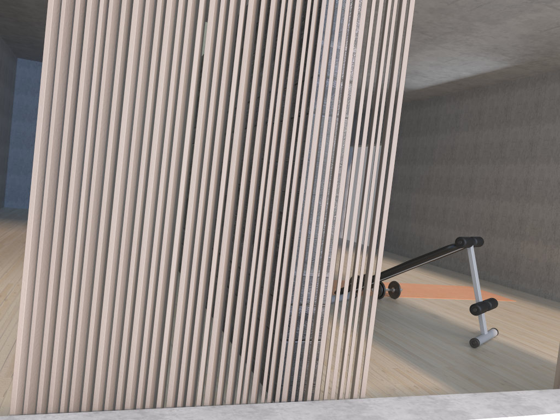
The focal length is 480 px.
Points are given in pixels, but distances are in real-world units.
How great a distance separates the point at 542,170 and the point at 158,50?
231 inches

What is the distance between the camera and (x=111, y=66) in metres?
1.34

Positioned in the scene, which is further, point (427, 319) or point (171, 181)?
point (427, 319)

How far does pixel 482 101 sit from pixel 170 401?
688cm

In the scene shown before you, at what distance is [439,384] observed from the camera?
2599 millimetres

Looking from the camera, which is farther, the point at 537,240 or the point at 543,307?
the point at 537,240

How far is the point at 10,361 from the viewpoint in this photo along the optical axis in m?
2.26

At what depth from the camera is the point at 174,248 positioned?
1422 millimetres

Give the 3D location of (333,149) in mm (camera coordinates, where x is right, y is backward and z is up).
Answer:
(237, -2134, 268)

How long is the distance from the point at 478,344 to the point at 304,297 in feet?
7.43

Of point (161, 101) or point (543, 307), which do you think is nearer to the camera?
point (161, 101)

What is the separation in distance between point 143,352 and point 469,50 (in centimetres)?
539

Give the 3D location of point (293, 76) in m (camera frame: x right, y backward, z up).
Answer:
(0.04, -1.52, 0.42)

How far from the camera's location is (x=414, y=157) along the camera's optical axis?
8530mm

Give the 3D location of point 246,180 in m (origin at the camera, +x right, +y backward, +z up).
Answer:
(-0.10, -1.51, 0.09)

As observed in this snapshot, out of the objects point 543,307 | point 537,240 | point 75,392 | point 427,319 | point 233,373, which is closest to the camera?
point 75,392

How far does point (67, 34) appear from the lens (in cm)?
130

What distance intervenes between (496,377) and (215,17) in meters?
2.53

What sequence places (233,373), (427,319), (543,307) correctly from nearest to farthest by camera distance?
(233,373) < (427,319) < (543,307)

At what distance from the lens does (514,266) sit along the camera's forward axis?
6273mm

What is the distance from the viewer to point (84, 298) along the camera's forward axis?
53.2 inches

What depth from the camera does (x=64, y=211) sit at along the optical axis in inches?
52.4

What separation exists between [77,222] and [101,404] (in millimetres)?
534
